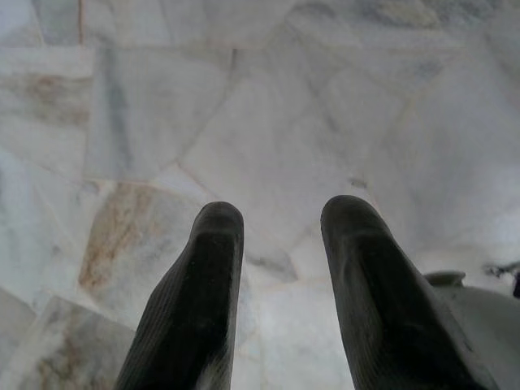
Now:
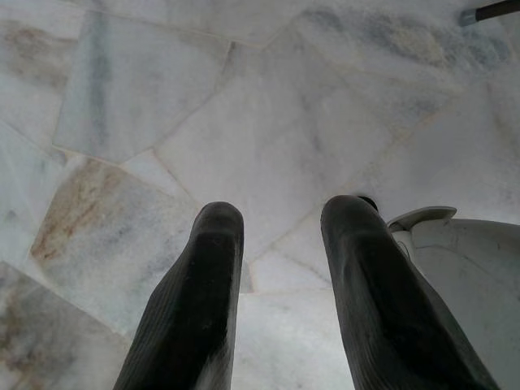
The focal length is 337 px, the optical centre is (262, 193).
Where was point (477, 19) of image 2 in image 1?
out of view
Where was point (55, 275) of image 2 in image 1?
[105, 299]
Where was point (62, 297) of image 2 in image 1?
[114, 320]
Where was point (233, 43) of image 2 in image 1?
[234, 49]
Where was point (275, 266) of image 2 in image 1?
[313, 250]
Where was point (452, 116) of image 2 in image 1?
[458, 72]
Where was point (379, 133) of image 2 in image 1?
[389, 103]
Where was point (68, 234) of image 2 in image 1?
[111, 258]
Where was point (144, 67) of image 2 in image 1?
[156, 88]
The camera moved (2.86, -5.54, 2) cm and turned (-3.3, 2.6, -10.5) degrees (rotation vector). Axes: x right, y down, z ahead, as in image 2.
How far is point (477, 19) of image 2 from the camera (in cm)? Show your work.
Match in image 1: out of view, so can't triangulate
Depth by eye ≈ 60.0 cm
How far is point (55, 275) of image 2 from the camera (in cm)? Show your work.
Match in image 1: (105, 299)
Lens distortion: small
With the camera's turn undone = (105, 299) rotated by (3.3, -2.6, 10.5) degrees = (73, 249)
Parallax in y = 249 − 275 = -26 px
Pixels from centre = 249 − 193 = 56 px
Depth = (focal length × move down − pixels from centre × move ahead) ÷ parallax = (337 × (-5.54) − 56 × 2) ÷ (-26) = (-1866.98 − 112) ÷ (-26) = -1978.98 ÷ (-26) = 76.1 cm
